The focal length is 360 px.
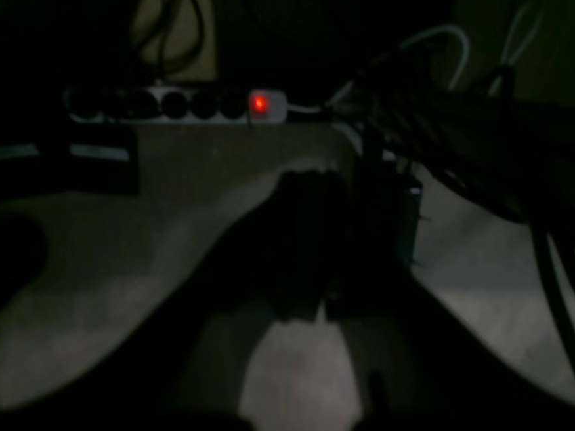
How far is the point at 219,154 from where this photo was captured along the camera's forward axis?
688 mm

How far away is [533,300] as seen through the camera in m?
0.808

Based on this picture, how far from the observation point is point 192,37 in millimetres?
594

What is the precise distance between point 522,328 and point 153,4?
3.355 feet

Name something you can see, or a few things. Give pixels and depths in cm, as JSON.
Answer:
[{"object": "power strip", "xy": [175, 104], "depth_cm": 54.5}]

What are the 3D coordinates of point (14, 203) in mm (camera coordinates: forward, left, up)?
(722, 536, 23)

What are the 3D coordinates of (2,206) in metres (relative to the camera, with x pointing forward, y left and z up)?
(0.721, 0.557, 0.016)

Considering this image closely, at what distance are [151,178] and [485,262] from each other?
2.397ft

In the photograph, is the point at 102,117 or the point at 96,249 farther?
the point at 96,249

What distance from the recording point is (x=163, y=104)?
0.543 metres

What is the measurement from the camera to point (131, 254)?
2.490 ft

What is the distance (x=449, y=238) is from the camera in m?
0.758

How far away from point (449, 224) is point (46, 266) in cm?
85.9

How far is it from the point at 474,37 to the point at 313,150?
33.9cm

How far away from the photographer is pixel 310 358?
804 millimetres

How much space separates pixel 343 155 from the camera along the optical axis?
68.5 cm
